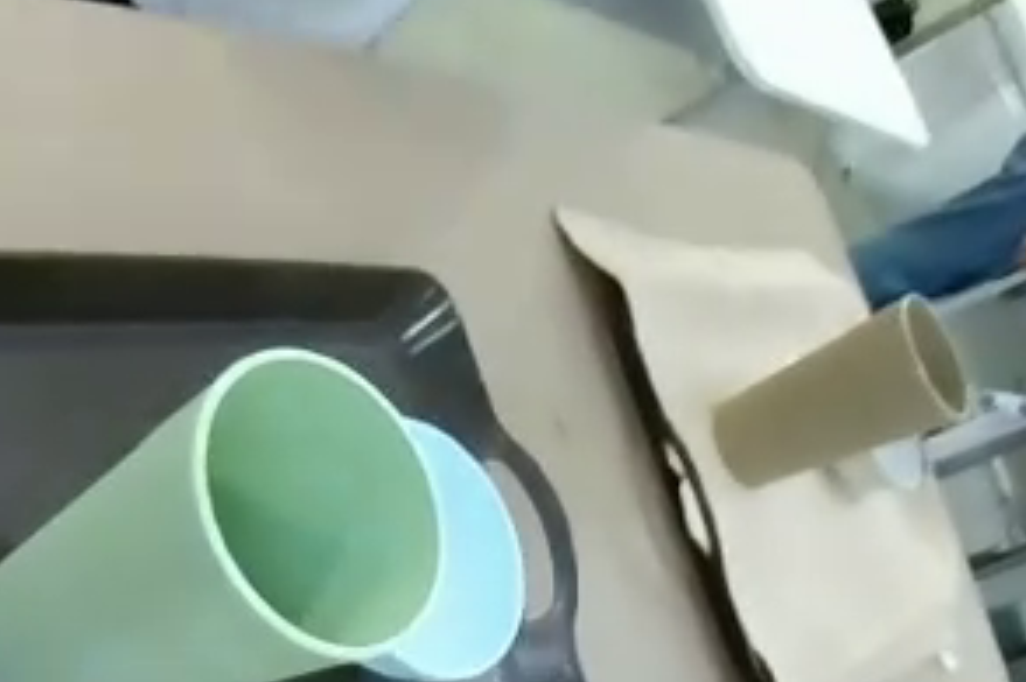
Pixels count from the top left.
object length the brown cup at pixel x=877, y=386	17.4 centimeters
less depth (the brown cup at pixel x=877, y=386 vs the light blue bowl at pixel x=481, y=589)	the light blue bowl
breadth of the brown cup at pixel x=877, y=386	7.3 centimeters
distance camera to the tall pale green plastic cup at pixel x=285, y=526	39.5 centimeters
